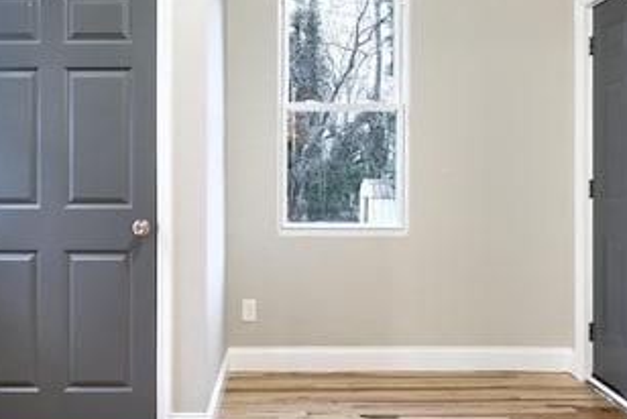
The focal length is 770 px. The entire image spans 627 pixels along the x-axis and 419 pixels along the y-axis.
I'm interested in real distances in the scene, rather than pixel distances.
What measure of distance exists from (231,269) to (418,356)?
1.19m

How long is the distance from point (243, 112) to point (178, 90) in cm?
120

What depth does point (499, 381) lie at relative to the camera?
4.35 m

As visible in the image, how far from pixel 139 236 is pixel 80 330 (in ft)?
1.53

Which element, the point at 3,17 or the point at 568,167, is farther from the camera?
the point at 568,167

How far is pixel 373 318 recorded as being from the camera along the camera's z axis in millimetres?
4511

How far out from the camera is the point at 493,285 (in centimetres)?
454

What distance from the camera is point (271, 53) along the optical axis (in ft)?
14.4

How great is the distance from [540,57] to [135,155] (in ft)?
8.17

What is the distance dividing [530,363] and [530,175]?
108 cm

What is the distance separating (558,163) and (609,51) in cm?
76

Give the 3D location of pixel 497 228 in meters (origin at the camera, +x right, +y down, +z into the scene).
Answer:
(1.06, 0.11, 4.51)

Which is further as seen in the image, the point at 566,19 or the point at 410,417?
the point at 566,19

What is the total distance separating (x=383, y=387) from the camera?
4.21 meters

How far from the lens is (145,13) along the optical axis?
10.4ft

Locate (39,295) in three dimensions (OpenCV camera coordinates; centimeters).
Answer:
(-116, 36, 325)

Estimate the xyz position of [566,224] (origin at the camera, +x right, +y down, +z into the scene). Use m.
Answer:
(1.45, 0.08, 4.51)

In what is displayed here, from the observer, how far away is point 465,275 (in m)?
4.52

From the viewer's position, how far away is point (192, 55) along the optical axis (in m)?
3.21

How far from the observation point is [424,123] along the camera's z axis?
4.46 meters

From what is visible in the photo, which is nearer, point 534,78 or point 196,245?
point 196,245
